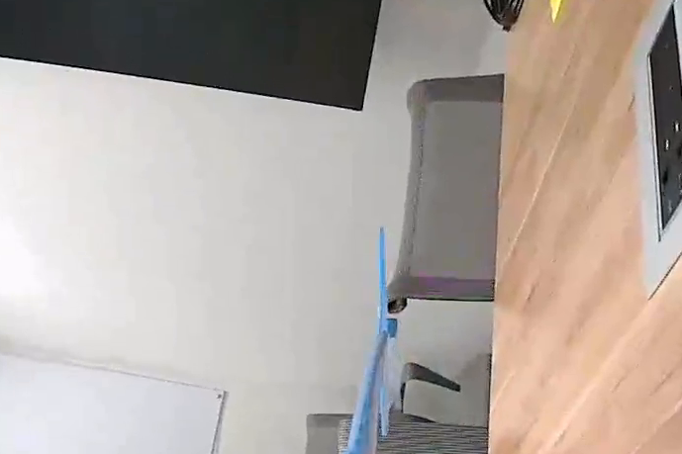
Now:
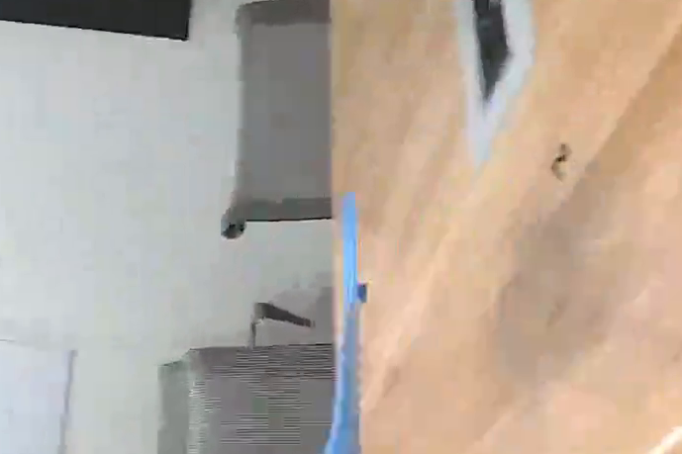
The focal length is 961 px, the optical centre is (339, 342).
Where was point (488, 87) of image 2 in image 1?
[667, 211]
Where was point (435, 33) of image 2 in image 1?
[613, 137]
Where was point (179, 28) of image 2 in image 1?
[354, 99]
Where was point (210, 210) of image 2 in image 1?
[372, 280]
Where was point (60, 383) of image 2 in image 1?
[207, 424]
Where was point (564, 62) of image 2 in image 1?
out of view
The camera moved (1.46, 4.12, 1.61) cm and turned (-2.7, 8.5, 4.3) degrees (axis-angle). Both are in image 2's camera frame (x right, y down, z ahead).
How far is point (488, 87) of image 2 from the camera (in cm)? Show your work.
Same point in image 1: (667, 211)
Lens distortion: small
With the camera's turn undone = (667, 211) rotated by (2.7, -8.5, -4.3) degrees = (505, 152)
Parallax in y = 152 - 87 = 65 px
Pixels from centre = 152 - 342 = -190 px
Depth = (focal length * move down - pixels from centre * move ahead) / parallax = (961 * 4.12 - (-190) * 1.61) / 65 = (3959.32 - (-305.9)) / 65 = 4265.22 / 65 = 65.6 cm
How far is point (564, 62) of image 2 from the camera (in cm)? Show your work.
Same point in image 1: out of view, so can't triangulate
Estimated depth: about 52.7 cm
